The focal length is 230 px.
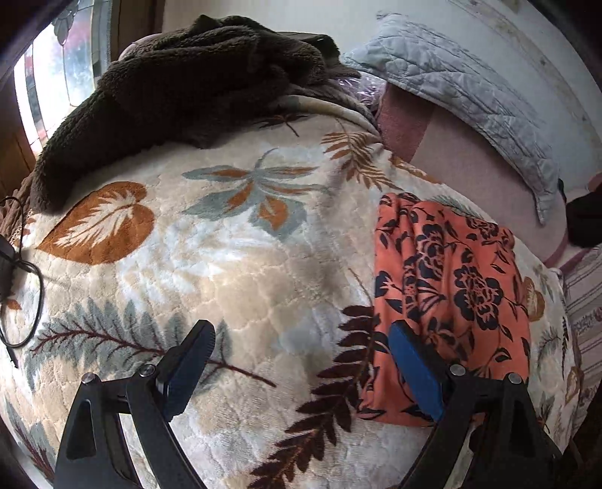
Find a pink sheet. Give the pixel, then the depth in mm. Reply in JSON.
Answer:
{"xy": [463, 162], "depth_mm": 392}

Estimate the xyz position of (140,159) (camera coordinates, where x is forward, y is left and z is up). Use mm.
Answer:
(233, 211, 133)

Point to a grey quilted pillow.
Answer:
(470, 87)

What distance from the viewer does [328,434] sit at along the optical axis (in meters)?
0.134

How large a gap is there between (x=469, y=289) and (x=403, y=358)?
13.3 cm

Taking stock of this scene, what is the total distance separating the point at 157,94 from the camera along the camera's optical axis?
19.4cm

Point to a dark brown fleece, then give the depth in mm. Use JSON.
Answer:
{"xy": [181, 102], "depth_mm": 226}

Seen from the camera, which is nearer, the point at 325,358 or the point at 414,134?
the point at 325,358

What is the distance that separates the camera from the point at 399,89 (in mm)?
371

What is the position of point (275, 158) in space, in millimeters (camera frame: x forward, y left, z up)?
(279, 31, 130)

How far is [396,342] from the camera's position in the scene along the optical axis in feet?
0.342

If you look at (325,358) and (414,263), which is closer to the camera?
(325,358)

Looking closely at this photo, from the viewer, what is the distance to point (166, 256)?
0.178 m

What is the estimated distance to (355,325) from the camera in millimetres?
191

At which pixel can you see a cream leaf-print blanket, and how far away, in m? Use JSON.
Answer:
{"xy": [226, 263], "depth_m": 0.179}

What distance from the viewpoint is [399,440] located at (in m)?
0.142

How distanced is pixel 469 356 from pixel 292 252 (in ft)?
0.586

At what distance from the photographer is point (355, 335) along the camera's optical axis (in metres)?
0.186

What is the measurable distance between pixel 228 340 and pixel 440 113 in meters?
0.537

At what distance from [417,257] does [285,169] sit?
0.602 feet

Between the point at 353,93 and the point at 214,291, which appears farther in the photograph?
the point at 353,93
